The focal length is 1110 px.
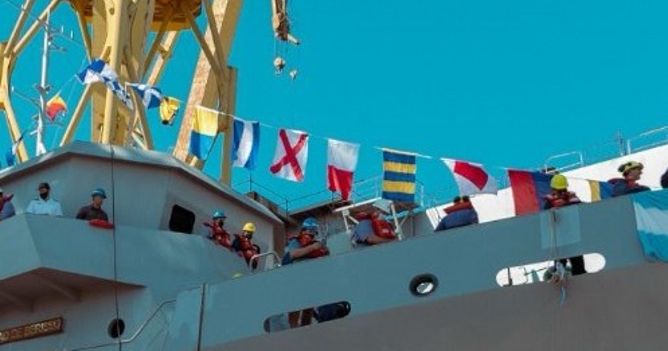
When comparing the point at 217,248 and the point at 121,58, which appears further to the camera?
the point at 121,58

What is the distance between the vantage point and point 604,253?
9897 mm

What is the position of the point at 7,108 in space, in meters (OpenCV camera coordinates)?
(-5.37, -1.12, 17.78)

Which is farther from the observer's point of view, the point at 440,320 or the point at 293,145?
the point at 293,145

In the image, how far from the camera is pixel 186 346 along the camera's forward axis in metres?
11.1

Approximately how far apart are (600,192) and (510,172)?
126 centimetres

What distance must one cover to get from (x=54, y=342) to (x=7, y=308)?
1.01 metres

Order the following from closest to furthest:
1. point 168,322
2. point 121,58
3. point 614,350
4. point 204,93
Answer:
1. point 614,350
2. point 168,322
3. point 121,58
4. point 204,93

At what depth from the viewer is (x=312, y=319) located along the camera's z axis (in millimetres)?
10823

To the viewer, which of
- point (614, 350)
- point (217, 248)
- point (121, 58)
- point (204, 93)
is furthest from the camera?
point (204, 93)

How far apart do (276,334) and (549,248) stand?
2662 millimetres

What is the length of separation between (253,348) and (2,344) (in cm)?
453

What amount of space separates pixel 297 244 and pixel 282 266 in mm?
1156

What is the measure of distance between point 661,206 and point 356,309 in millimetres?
2838

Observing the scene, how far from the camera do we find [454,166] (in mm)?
12497

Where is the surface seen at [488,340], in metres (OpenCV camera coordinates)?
(1.35, 1.47, 9.98)

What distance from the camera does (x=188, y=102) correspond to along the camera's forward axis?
21.1 metres

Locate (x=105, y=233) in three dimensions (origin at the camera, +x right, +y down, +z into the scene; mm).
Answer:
(-2773, 698, 13195)

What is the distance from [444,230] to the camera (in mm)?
10713

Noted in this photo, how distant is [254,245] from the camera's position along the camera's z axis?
14.9 m

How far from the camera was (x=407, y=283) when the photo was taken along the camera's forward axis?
1042 centimetres

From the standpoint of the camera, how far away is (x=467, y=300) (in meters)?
9.98

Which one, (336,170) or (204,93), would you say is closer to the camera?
(336,170)
